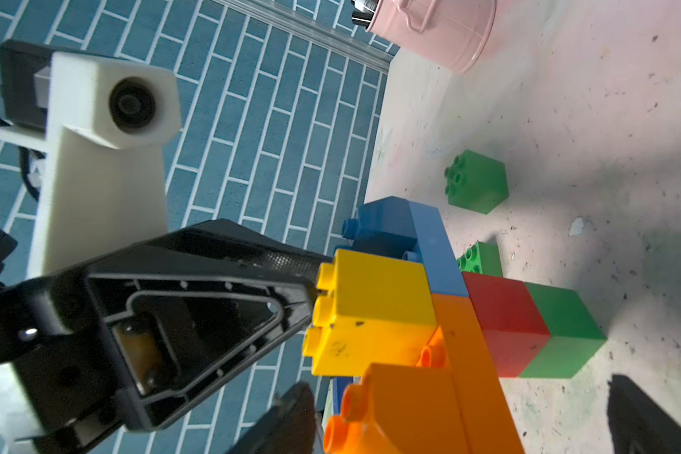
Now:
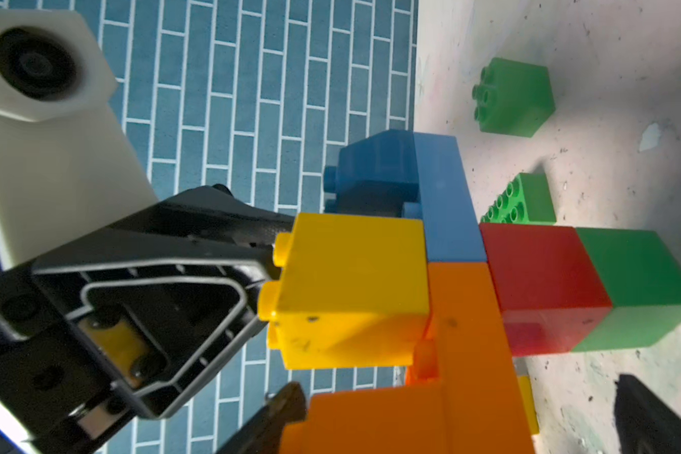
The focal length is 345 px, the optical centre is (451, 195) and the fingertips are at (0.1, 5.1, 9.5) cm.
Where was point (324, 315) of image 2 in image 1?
[368, 320]
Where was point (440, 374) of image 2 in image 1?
[448, 365]
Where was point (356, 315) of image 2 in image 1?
[389, 323]
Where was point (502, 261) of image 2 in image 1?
[479, 298]
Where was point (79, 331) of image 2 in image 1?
[111, 335]
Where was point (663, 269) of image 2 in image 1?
[581, 316]
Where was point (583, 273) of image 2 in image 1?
[531, 311]
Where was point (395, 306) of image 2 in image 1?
[415, 319]
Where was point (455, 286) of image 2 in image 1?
[451, 310]
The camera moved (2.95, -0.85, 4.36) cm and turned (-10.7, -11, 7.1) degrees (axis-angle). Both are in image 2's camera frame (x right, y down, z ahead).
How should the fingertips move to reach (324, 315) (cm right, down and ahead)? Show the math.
Same point in image 1: (368, 320)
Lens distortion: small
With the camera's turn undone = (368, 320) rotated by (10.7, 11, -7.1) degrees = (449, 254)
Parallax in x = 449 - 324 = 125 px
Pixels from centre = 449 - 451 = -2 px
Depth = (focal length · move right - pixels from centre · move ahead) / parallax = (345 · 2.95 - (-2) · 4.36) / 125 = (1017.75 - (-8.72)) / 125 = 1026.47 / 125 = 8.2 cm
Right of the camera ≈ -3.1 cm
Down from the camera ≈ 2.7 cm
From the fingertips = (right, down, depth) - fingertips = (-3.1, 2.7, 8.2) - (0.1, 5.1, 9.5) = (-3.2, -2.4, -1.3) cm
If I closed now, would that point be between the fingertips? no
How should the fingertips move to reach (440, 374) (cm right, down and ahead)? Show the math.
Same point in image 1: (448, 365)
Lens distortion: small
With the camera's turn undone = (448, 365) rotated by (10.7, 11, -7.1) degrees = (529, 289)
Parallax in x = 529 - 440 = 89 px
Pixels from centre = 529 - 451 = 78 px
Depth = (focal length · move right - pixels from centre · move ahead) / parallax = (345 · 2.95 - 78 · 4.36) / 89 = (1017.75 - 340.08) / 89 = 677.67 / 89 = 7.6 cm
Right of the camera ≈ -0.3 cm
Down from the camera ≈ 3.7 cm
From the fingertips = (right, down, depth) - fingertips = (-0.3, 3.7, 7.6) - (0.1, 5.1, 9.5) = (-0.4, -1.4, -1.9) cm
If I closed now, would that point be between the fingertips? no
